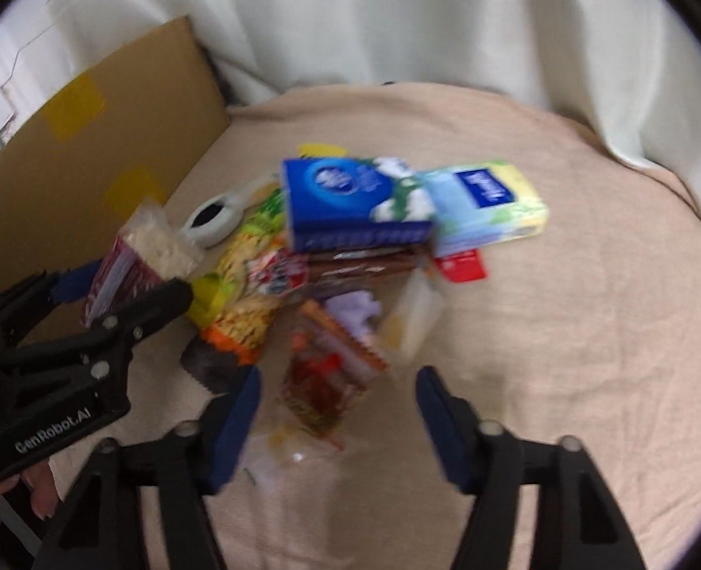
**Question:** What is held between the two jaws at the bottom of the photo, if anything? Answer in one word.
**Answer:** Nothing

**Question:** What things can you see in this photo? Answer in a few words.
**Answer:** Cardboard box, tissue packs, snack packets, clear bags, black grippers, curtain

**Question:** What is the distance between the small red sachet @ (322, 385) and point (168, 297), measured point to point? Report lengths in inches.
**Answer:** 3.0

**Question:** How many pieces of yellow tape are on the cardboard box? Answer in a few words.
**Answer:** Two pieces

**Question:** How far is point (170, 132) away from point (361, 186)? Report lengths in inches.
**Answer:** 8.6

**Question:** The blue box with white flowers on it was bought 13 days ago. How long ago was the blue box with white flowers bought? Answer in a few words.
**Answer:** 13 days ago

